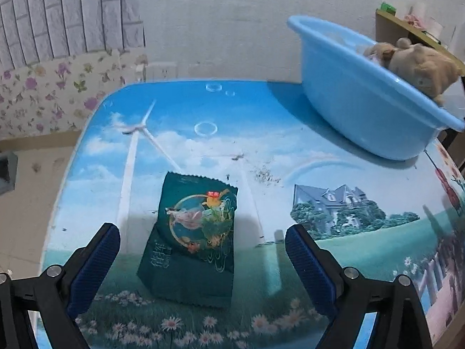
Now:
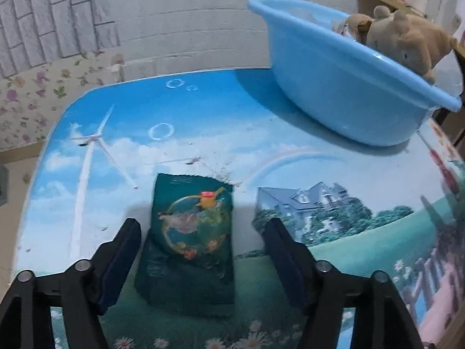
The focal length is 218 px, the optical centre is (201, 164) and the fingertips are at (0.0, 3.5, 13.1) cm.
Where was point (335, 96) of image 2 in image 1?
[358, 112]
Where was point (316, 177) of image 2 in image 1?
[340, 180]
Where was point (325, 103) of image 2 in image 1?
[349, 117]
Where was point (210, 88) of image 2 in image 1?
[247, 96]
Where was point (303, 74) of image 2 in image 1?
[332, 91]
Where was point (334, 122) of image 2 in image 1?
[356, 135]
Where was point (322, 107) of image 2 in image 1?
[347, 120]
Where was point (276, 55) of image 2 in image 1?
[307, 71]
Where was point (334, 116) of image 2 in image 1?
[356, 130]
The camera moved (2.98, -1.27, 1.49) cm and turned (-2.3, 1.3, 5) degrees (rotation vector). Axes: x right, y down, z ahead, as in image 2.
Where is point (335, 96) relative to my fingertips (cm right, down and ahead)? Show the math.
Same point in image 1: (358, 112)
Lens distortion: too large to triangulate
Estimated depth ≈ 13.7 cm
Right of the camera ≈ 10.2 cm
Down from the camera ≈ -5.2 cm
Offset = (right, down, depth) - fingertips = (10.2, -5.2, 13.7) - (0.0, 3.5, 13.1) = (10.2, -8.7, 0.6) cm
Between the fingers? no
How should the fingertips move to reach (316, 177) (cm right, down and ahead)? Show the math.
Same point in image 1: (340, 180)
Lens distortion: large, but it has little effect on this depth
With the camera's turn undone = (340, 180) rotated by (2.3, -1.3, -5) degrees = (333, 159)
Disparity in y = 159 - 177 = -18 px
Pixels from centre = 159 - 164 = -5 px
Depth = (focal length × move down - pixels from centre × move ahead) / disparity = (218 × (-1.27) - (-5) × 1.49) / (-18) = (-276.86 - (-7.45)) / (-18) = -269.41 / (-18) = 15.0 cm
Right of the camera ≈ 8.8 cm
Down from the camera ≈ 1.0 cm
Offset = (right, down, depth) - fingertips = (8.8, 1.0, 15.0) - (0.0, 3.5, 13.1) = (8.8, -2.5, 1.9) cm
Between the fingers? no
